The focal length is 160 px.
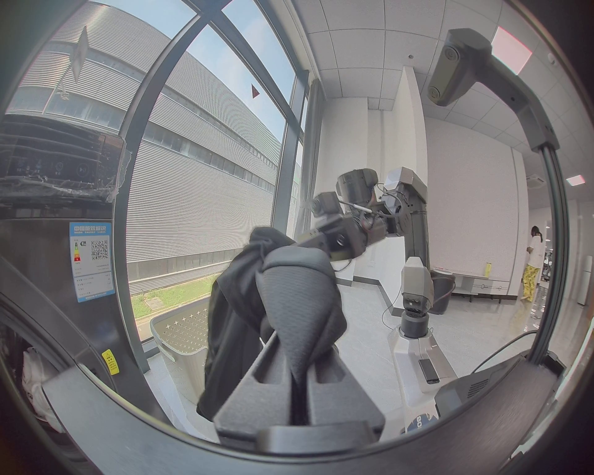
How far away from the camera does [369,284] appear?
2132 millimetres

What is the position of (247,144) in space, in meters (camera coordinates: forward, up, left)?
(1.027, 0.663, 0.353)

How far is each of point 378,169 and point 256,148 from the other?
5.620 feet

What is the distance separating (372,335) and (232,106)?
1.868 meters

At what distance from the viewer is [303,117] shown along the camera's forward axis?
1.622 m

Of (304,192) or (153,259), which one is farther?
(304,192)

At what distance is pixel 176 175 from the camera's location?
0.633 m

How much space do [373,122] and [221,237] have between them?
2.602 m

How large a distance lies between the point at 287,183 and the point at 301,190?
284 millimetres

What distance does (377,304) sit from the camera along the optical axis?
1527 mm

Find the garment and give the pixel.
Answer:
(290, 303)

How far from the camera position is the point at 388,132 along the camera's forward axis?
1.923 metres

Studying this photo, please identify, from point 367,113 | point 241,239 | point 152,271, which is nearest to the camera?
point 152,271

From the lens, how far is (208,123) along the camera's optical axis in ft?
2.308

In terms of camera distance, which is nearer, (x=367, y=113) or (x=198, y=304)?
(x=198, y=304)

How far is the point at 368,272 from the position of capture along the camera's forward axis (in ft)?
6.774

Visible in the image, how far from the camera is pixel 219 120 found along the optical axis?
75.6 cm

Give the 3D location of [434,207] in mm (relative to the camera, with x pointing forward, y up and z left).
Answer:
(1686, 380, -1801)
